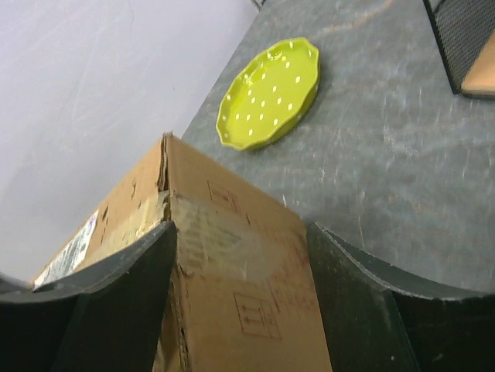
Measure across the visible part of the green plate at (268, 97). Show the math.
Real size ≈ 19.1 cm
Edge pixels: (224, 145), (316, 47)
Size in pixels = √((316 - 224)² + (145 - 47)²) = 134 px
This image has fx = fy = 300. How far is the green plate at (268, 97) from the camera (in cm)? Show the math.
Distance from the camera = focal length · real size / size in pixels = 300 · 19.1 / 134 = 42.8 cm
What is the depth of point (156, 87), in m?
0.658
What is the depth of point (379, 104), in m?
0.332
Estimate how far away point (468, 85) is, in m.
0.260
